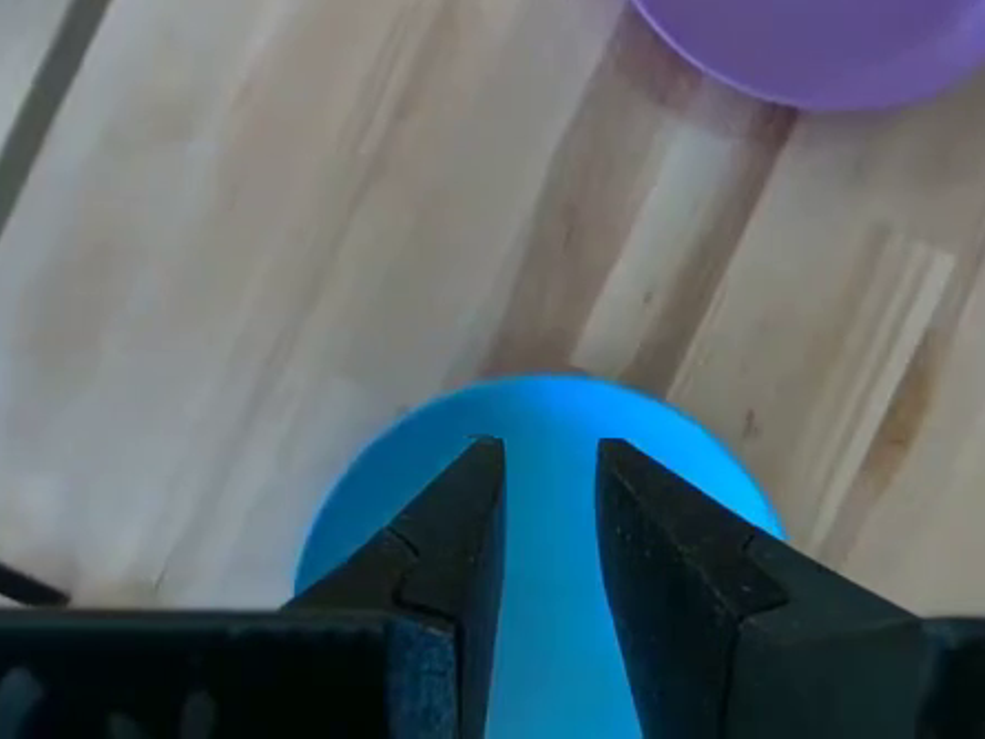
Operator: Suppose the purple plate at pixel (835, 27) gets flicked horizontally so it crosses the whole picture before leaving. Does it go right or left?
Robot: left
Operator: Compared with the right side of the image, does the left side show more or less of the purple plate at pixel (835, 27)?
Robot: less
